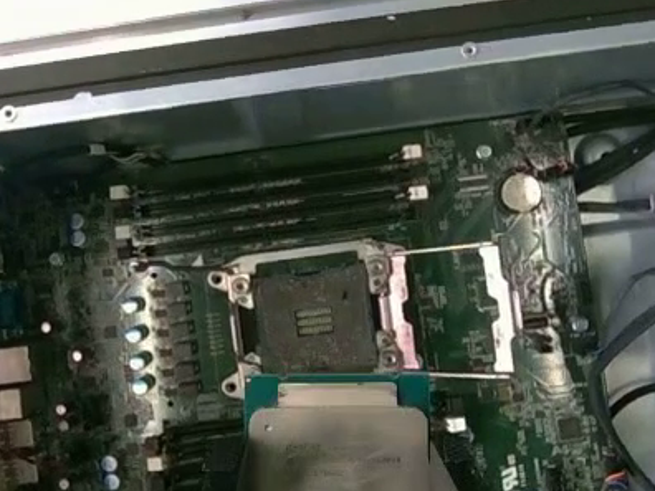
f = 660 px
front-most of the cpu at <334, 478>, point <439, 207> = the cpu at <334, 478>
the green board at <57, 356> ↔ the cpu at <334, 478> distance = 8.9 in
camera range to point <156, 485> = 12.6 in
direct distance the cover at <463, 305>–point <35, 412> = 8.7 in
